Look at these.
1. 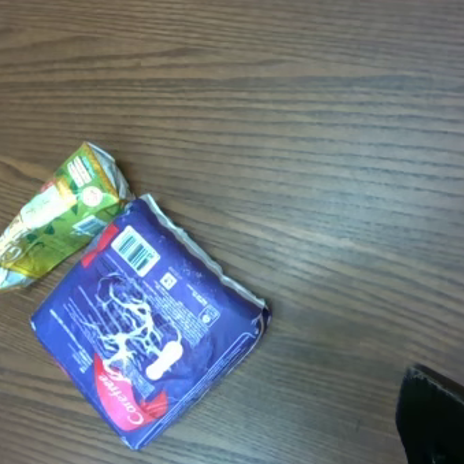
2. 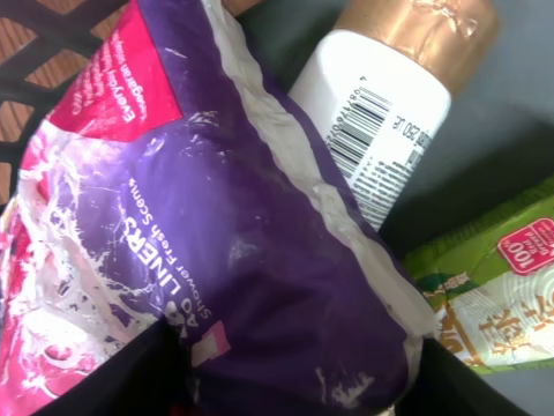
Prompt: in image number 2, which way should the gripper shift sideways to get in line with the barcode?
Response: right

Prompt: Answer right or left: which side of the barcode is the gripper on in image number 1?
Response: right

